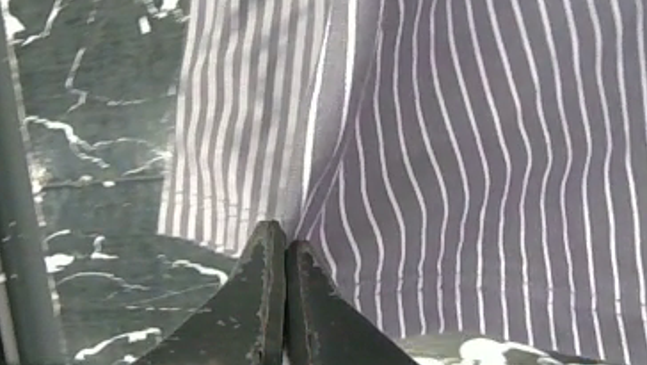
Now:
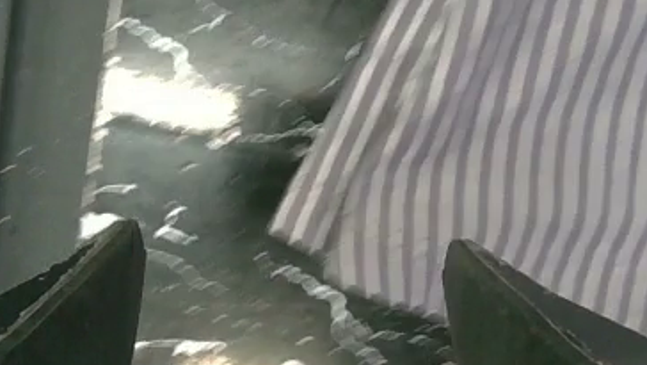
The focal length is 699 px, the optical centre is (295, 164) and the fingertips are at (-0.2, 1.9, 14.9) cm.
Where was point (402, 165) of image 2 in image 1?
[216, 158]
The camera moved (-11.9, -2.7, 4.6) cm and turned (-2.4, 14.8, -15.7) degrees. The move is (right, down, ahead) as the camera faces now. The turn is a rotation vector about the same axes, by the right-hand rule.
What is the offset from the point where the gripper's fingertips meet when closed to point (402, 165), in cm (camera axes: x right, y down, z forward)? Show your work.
In image 1: (216, 158)
Lens distortion: small
Corrected for the turn = (216, 158) rotated by (2.4, -14.8, 15.7) degrees = (34, 79)
Disparity in x = 34 - 402 = -368 px
Pixels from centre = 34 - 295 = -261 px
Depth = (focal length * move right - pixels from centre * move ahead) / disparity = (699 * (-11.9) - (-261) * 4.6) / (-368) = (-8318.1 - (-1200.6)) / (-368) = -7117.5 / (-368) = 19.3 cm
Right of the camera = (x - centre x) * depth / focal length = (402 - 295) * 19.3 / 699 = 3.0 cm
Down from the camera = (y - centre y) * depth / focal length = (165 - 164) * 19.3 / 699 = 0.0 cm
From the fingertips = (right, down, depth) - fingertips = (3.0, 0.0, 19.3) - (-0.2, 1.9, 14.9) = (3.2, -1.9, 4.4) cm
Between the fingers? no
